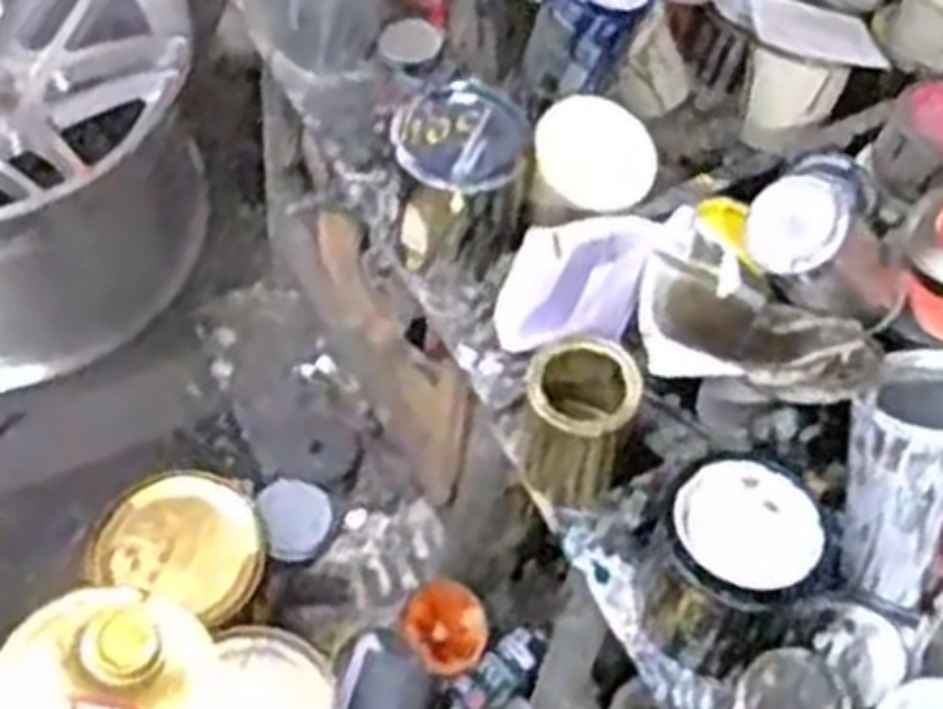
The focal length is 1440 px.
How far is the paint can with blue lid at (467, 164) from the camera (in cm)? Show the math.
Edge pixels: (468, 75), (468, 277)
True span: about 15.0 cm
Apparent span = 277 - 75 = 202 px
Depth = focal length * true span / apparent span = 1440 * 15.0 / 202 = 106.9 cm
